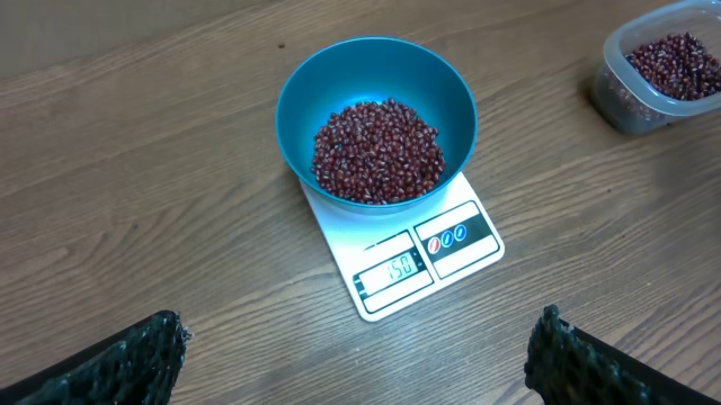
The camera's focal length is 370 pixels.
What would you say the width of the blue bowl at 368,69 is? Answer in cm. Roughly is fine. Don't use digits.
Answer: seventeen centimetres
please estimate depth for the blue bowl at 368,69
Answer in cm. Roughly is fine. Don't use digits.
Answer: thirty-six centimetres
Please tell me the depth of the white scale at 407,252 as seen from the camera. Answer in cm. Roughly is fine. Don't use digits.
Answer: thirty-four centimetres
